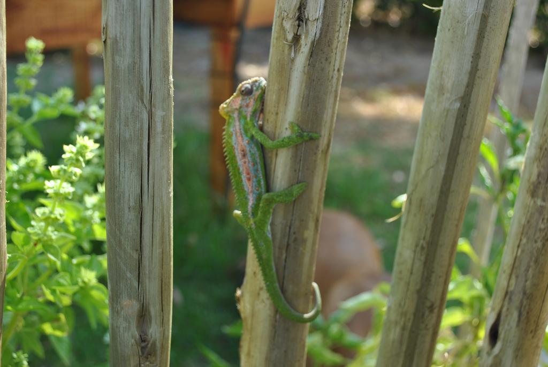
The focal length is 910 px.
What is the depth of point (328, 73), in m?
0.38
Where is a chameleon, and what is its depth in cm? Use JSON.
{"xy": [255, 182], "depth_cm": 40.3}
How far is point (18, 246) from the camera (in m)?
0.39
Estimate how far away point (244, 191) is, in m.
0.41
